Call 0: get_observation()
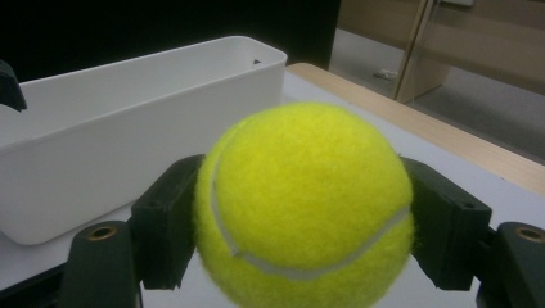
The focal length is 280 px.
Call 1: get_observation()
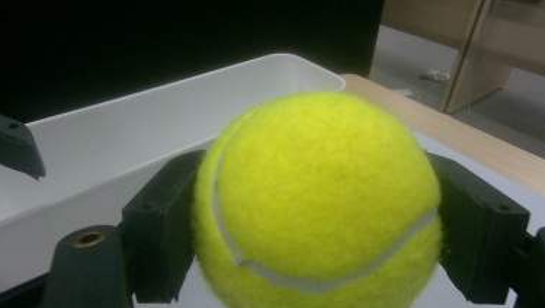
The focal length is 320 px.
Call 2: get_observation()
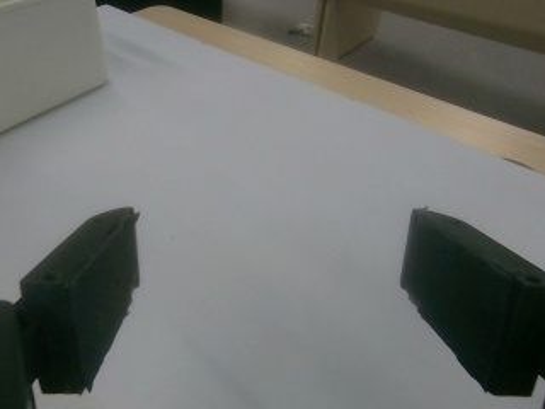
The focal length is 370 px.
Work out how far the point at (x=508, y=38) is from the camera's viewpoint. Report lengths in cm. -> 143.0 cm
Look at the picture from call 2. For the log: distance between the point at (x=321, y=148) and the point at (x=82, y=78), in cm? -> 23.2 cm
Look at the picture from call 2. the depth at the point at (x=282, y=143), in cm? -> 31.7 cm
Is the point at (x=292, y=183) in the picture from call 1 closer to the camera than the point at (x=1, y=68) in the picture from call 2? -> Yep
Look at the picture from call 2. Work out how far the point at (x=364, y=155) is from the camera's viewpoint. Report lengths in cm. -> 31.4 cm
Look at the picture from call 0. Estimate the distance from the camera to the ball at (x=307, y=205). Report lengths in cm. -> 6.2 cm
